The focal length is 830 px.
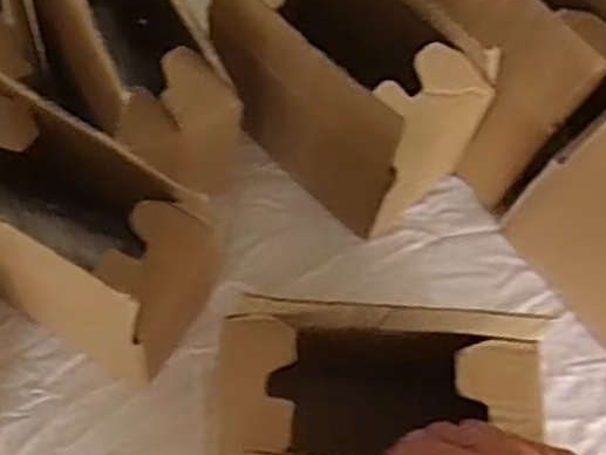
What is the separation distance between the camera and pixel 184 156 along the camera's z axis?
0.542 meters

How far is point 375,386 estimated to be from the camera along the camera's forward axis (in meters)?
0.511

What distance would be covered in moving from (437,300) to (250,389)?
227 millimetres

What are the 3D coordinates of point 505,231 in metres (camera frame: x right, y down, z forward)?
(0.147, 0.004, 0.659)

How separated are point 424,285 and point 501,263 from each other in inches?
2.60

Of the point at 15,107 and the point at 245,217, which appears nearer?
the point at 15,107

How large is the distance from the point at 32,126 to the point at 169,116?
0.298 feet

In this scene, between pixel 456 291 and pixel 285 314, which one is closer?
pixel 285 314

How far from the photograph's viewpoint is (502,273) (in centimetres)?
66.6

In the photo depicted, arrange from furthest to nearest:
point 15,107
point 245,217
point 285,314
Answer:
point 245,217, point 15,107, point 285,314

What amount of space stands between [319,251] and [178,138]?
0.160 metres

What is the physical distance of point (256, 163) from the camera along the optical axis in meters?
0.669

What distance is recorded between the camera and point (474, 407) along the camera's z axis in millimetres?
487

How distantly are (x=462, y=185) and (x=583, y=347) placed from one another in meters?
0.147

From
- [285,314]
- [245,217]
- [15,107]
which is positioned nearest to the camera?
[285,314]

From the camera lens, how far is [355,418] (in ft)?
1.683

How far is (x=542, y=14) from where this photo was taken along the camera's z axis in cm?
55.9

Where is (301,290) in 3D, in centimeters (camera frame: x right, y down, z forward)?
(-0.2, 4.8, 64.3)

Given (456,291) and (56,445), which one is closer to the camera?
(56,445)

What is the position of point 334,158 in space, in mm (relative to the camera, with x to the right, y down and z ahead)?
(20, -47, 582)

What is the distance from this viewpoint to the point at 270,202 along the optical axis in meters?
0.662

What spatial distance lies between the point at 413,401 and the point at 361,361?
0.037m

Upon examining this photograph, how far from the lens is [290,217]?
2.150ft
